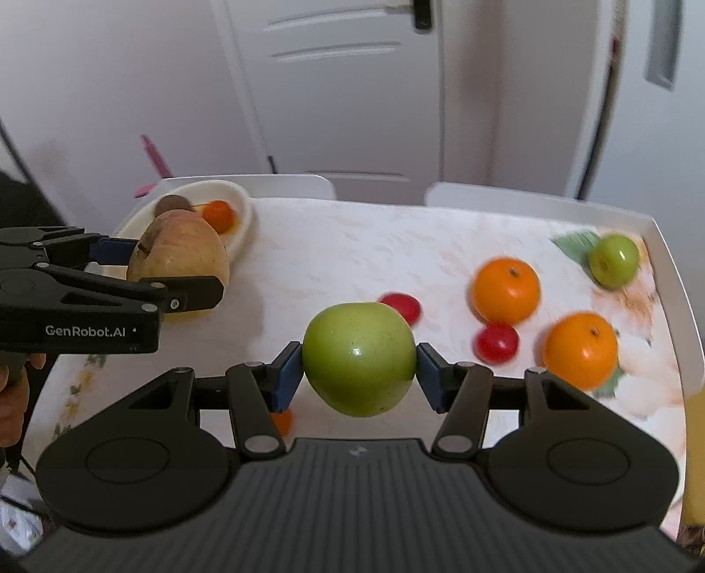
Question: To centre the small red fruit near 498,341 in view, should the wrist camera pan left or right?
Answer: right

Question: If this photo were flipped left-to-right, would the green apple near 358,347 appear to the right or left of the small red fruit near 498,341?
Answer: right

Question: Suppose a leash fixed at the camera lets a toy go as far as the green apple at most. Could the toy get to the small orange near 505,291?
Answer: no

Question: Adding atmospheric haze in post, where far objects fade toward gray, which of the small orange near 505,291 or the green apple would fade more toward gray?
Answer: the small orange

Question: If a sheet were pulled sideways across the picture so it covered the green apple before the small orange near 505,291, which side would it come from, right or left?
Answer: left

